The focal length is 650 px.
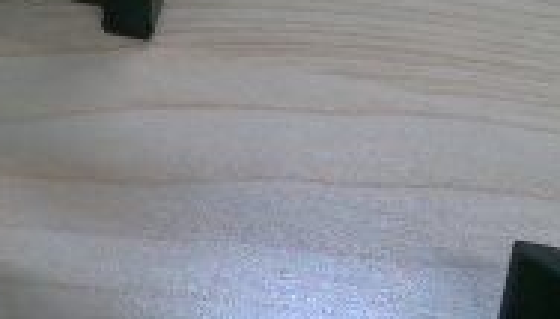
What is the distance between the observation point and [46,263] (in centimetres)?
5.8

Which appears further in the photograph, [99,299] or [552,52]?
[552,52]

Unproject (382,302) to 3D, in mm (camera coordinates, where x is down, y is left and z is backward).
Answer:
(13, -9, -61)

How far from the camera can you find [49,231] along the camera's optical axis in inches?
2.36

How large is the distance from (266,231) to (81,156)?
0.067 ft

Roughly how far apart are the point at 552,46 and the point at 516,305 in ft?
0.127

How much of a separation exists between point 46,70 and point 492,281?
0.050 metres

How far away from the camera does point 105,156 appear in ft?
0.213

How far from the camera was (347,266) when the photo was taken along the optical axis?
0.062 m

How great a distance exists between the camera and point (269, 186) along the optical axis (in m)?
0.066

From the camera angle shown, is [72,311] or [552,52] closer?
[72,311]

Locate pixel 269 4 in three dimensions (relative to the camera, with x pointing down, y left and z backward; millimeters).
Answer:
(-18, 2, -78)

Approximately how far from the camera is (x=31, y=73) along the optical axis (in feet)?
0.227

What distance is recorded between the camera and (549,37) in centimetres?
8.0

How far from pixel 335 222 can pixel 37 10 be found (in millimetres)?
42

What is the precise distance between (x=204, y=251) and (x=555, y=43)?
4.6cm

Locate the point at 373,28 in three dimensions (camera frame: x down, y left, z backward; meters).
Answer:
(-0.014, -0.010, -0.078)

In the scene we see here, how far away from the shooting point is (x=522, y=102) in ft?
0.245

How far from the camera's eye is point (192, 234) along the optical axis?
0.203 ft
